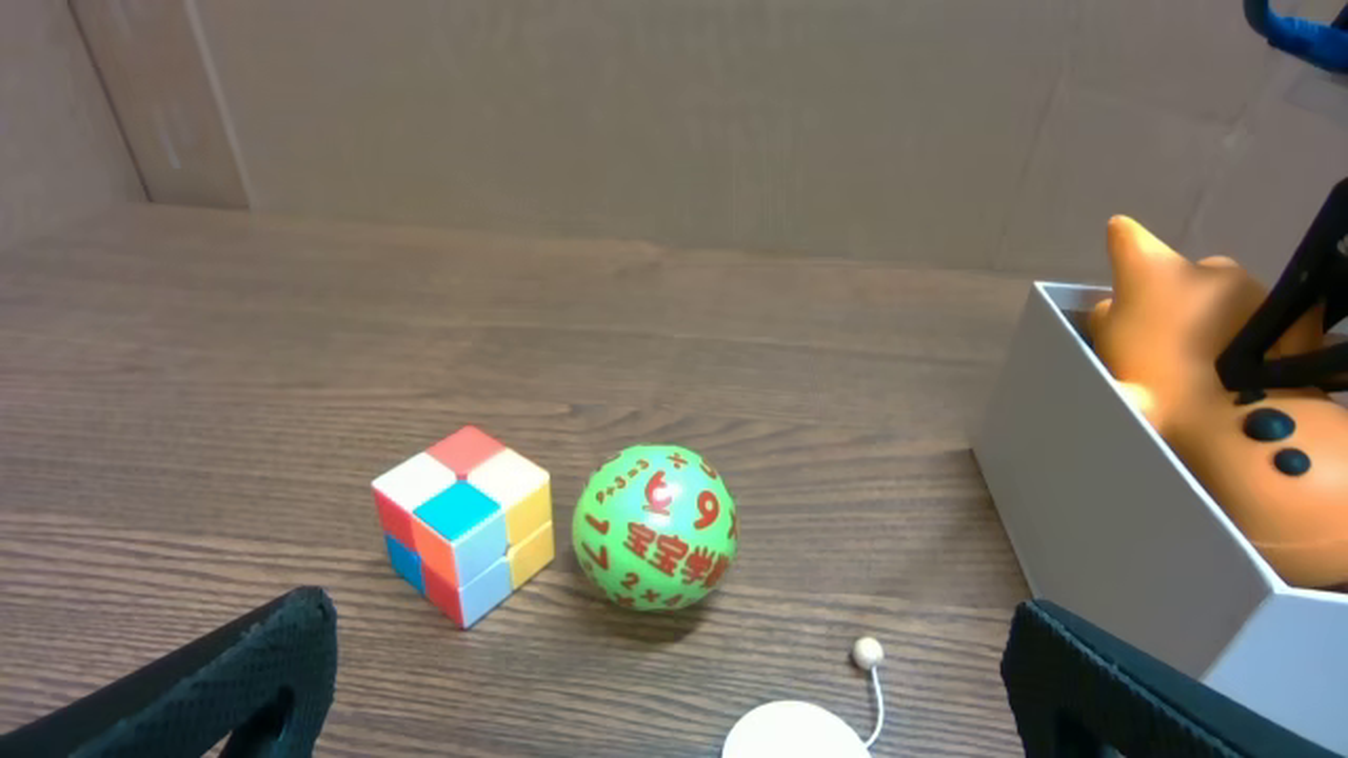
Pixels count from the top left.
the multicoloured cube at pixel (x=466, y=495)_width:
0.070 m.
